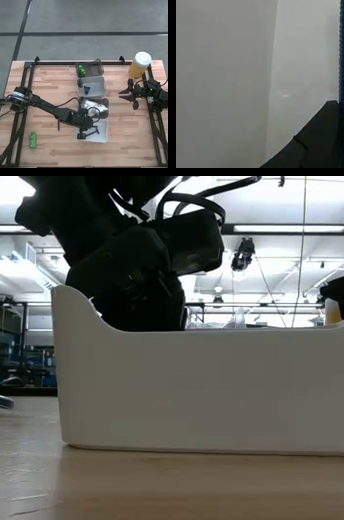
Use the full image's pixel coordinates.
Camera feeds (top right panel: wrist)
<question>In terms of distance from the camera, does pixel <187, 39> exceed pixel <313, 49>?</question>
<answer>No.</answer>
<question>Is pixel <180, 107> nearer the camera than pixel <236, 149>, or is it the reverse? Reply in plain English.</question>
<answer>Looking at pixel <180, 107> and pixel <236, 149>, what sits nearer the lens is pixel <180, 107>.</answer>
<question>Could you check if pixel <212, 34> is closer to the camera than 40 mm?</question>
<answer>No.</answer>
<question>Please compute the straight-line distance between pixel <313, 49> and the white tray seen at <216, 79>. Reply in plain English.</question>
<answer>Measured in 3D, the distance from pixel <313, 49> to the white tray seen at <216, 79> is 51 mm.</answer>
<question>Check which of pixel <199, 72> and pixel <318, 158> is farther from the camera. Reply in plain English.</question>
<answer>Measured from the camera, the farther of pixel <199, 72> and pixel <318, 158> is pixel <199, 72>.</answer>
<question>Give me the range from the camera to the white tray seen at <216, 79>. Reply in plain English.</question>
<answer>The camera is separated from the white tray seen at <216, 79> by 96 mm.</answer>
